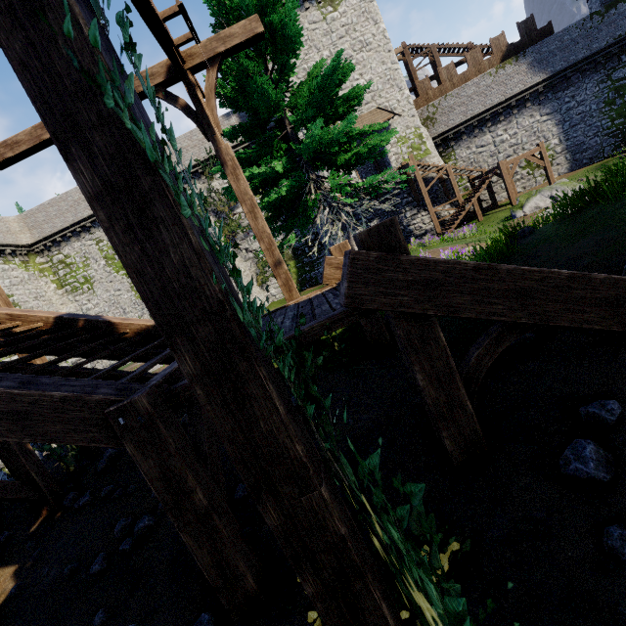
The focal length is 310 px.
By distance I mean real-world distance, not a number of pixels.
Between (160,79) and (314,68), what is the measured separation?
5265mm

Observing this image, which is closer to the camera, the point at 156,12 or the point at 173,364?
the point at 173,364

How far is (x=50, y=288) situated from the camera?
2828cm

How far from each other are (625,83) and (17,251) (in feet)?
165

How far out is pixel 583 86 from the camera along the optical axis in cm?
2430

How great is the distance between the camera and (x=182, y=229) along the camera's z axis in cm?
132

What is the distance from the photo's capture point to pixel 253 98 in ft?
25.9

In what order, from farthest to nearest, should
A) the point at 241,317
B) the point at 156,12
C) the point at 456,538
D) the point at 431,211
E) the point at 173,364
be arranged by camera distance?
the point at 431,211, the point at 156,12, the point at 173,364, the point at 456,538, the point at 241,317

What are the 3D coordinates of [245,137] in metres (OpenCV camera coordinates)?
(-2.15, -5.56, 9.91)

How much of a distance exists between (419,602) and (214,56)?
844cm

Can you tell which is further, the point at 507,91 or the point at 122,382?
the point at 507,91

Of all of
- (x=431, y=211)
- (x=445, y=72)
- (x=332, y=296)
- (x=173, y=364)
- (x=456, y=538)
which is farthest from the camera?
(x=445, y=72)

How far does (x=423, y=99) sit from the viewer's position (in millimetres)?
26703

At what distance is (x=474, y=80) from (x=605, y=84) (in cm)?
959

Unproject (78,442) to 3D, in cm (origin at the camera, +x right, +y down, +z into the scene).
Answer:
(-221, 122, 295)

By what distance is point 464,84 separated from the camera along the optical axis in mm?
25375

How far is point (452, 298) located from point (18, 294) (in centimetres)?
3345

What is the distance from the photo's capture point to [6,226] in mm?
26266

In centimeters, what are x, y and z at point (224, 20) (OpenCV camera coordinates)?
(-236, -781, 834)

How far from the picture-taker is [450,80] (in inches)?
1025

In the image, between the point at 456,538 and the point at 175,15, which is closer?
the point at 456,538

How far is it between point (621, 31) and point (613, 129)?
21.0ft

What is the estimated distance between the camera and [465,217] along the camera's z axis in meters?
24.1
